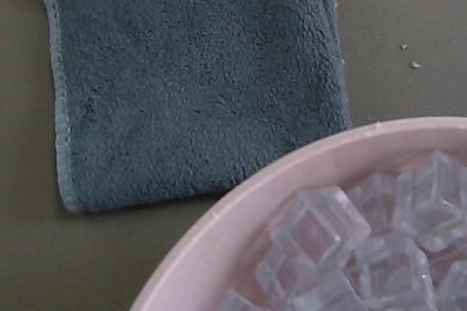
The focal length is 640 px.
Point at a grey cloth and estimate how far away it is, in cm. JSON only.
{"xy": [195, 58], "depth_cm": 28.2}
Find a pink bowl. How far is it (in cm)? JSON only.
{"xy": [214, 259], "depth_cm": 20.3}
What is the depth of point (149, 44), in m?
0.282
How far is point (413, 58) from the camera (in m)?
0.299
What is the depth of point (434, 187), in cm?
20.7
